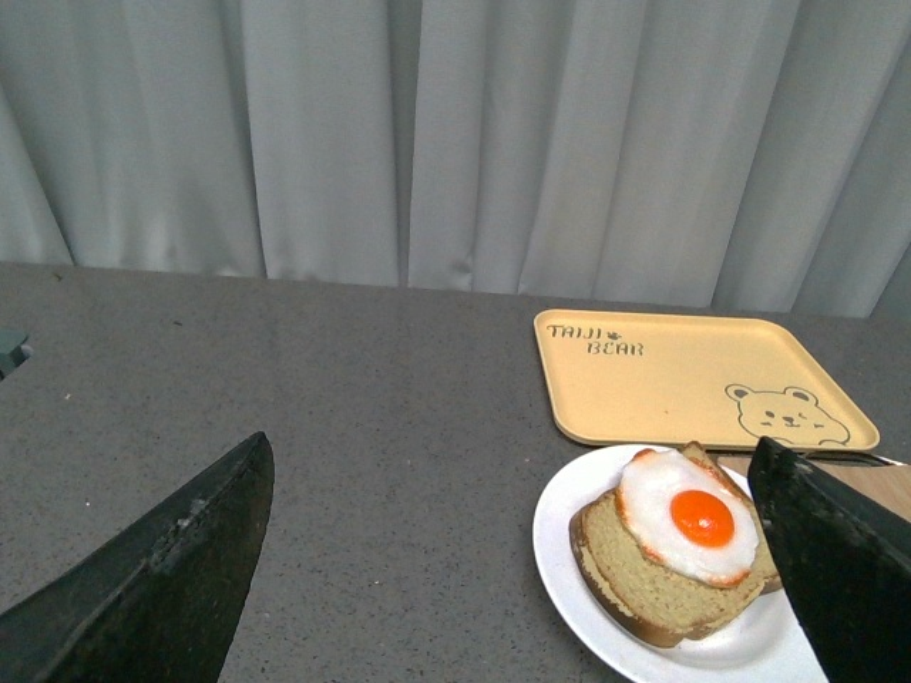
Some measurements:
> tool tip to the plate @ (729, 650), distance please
Approx. 33.6 cm.
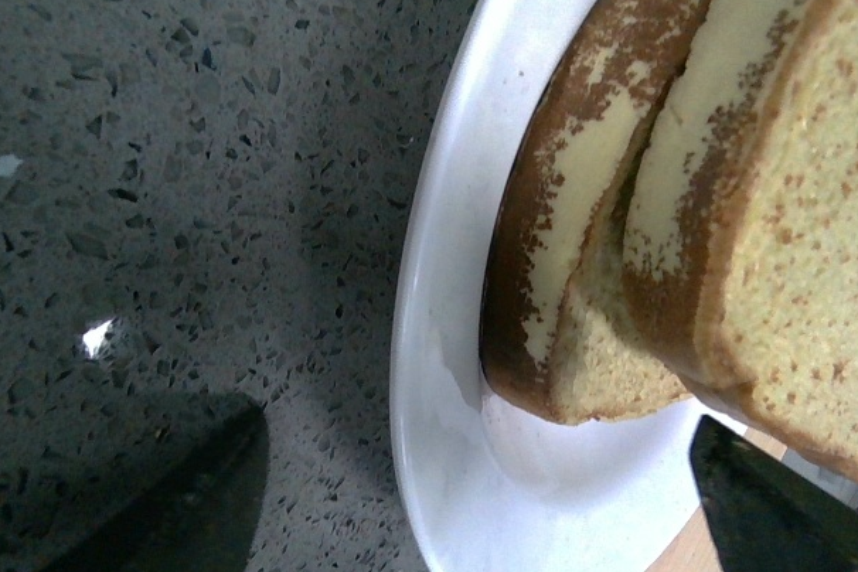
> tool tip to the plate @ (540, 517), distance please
Approx. 4.9 cm.
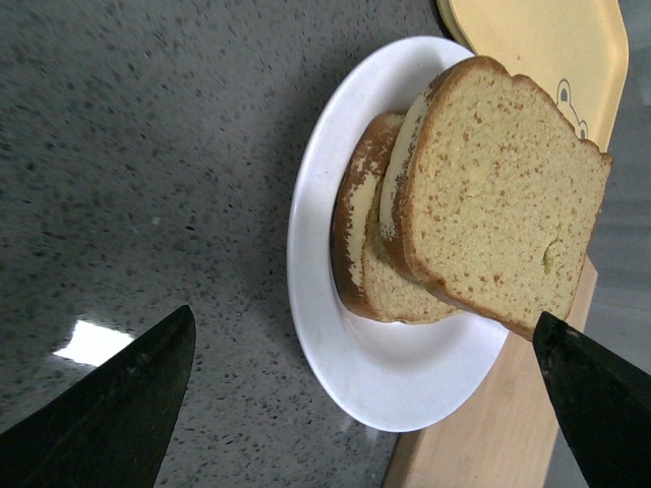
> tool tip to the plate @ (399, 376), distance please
Approx. 12.4 cm.
